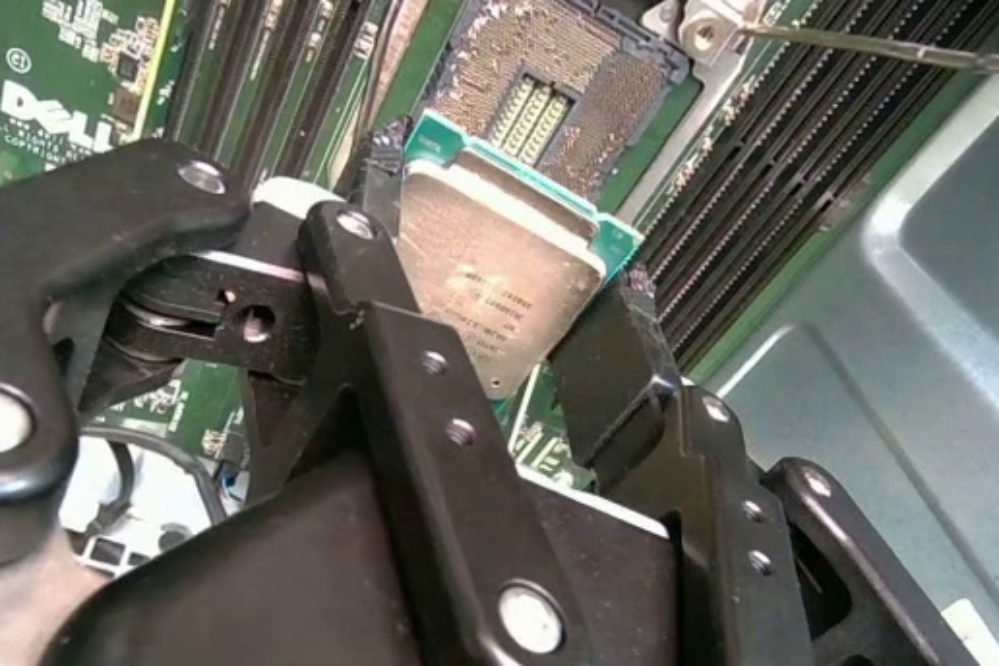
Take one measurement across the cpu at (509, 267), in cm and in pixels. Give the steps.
Real size ≈ 3.8 cm
Edge pixels: (405, 177), (572, 321)
Size in pixels = sqrt((572 - 405)^2 + (321 - 177)^2) = 221 px
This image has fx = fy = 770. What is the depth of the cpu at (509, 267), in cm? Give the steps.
Distance = focal length * real size / size in pixels = 770 * 3.8 / 221 = 13.2 cm
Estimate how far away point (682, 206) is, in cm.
19.7
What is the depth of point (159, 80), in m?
0.17
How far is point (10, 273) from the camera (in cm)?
6.4
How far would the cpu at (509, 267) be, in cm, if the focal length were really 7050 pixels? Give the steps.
Distance = focal length * real size / size in pixels = 7050 * 3.8 / 221 = 121.2 cm
